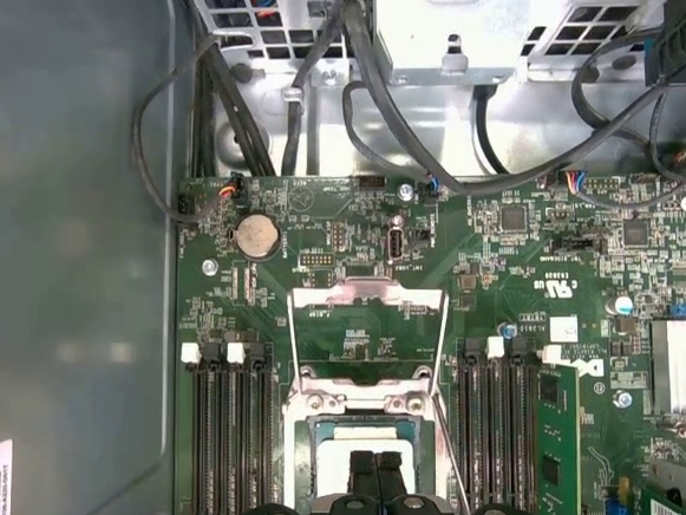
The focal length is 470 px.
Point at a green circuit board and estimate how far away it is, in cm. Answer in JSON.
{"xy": [551, 437], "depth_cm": 19.9}
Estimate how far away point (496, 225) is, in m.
0.225
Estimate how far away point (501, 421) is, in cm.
21.7
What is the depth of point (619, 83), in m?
0.242
